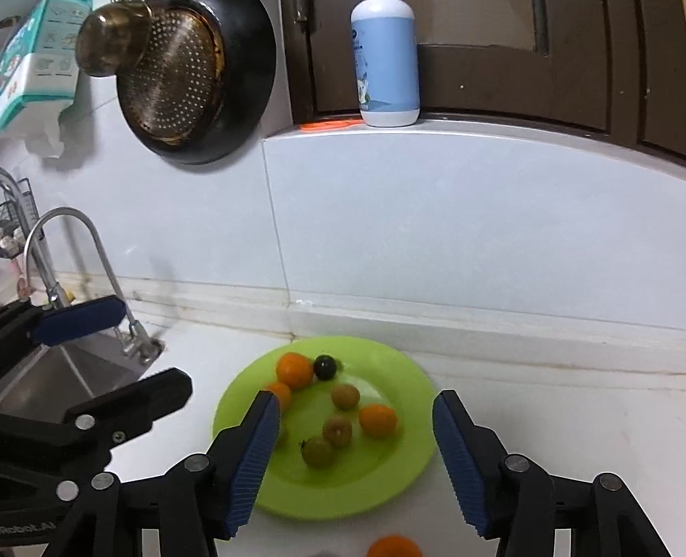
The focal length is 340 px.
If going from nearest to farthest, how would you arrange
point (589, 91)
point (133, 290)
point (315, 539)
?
1. point (315, 539)
2. point (589, 91)
3. point (133, 290)

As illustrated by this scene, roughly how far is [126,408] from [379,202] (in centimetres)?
28.3

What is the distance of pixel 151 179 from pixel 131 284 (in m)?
0.220

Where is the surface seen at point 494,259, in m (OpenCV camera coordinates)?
(0.150, -0.021, 0.315)

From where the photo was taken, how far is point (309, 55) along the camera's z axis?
1.066 feet

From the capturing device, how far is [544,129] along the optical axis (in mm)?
285

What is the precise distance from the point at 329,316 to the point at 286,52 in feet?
1.049

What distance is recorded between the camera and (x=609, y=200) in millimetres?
243

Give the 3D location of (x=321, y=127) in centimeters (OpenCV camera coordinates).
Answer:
(-2.3, -15.7, 32.6)

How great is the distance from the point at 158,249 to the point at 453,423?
48.7cm

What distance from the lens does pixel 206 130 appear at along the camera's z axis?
0.297 m

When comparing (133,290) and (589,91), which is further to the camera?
(133,290)

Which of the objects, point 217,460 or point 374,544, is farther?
point 374,544

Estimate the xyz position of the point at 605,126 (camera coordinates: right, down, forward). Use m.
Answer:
(0.280, -0.174, 0.258)

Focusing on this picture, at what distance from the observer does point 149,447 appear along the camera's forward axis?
0.939ft

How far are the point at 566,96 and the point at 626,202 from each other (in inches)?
4.99

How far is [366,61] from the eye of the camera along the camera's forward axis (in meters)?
0.263

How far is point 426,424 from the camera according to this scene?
278mm

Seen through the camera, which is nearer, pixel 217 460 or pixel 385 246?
pixel 217 460

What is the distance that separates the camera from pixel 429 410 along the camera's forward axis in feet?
0.947

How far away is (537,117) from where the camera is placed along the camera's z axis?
0.939 feet

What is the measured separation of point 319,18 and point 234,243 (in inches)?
11.42

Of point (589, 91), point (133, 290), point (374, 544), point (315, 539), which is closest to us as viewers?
point (374, 544)
